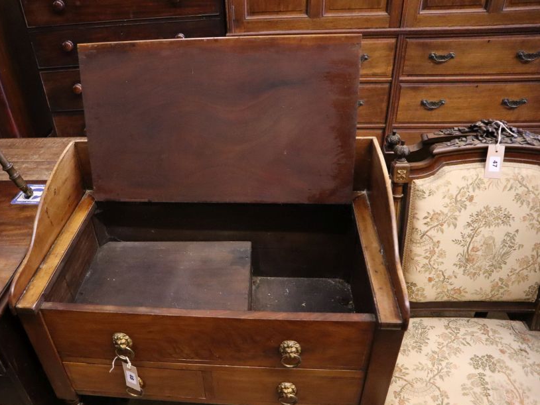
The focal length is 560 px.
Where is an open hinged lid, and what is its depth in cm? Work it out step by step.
Position in the image: (222, 118)
Edges: (87, 120), (355, 116)
Span in pixels = sqrt((355 - 87)^2 + (120 - 116)^2) = 268 px
Actual span ≈ 56.0 cm
Distance = focal length * actual span / span in pixels = 560 * 56.0 / 268 = 117.0 cm
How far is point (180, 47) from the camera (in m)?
1.15
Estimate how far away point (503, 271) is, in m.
1.19
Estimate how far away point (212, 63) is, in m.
1.14
